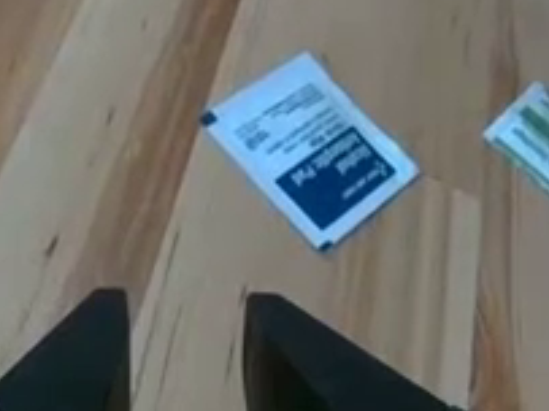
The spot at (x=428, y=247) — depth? 256 mm
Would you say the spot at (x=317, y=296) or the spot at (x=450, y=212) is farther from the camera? The spot at (x=450, y=212)
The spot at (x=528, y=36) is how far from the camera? 327 mm
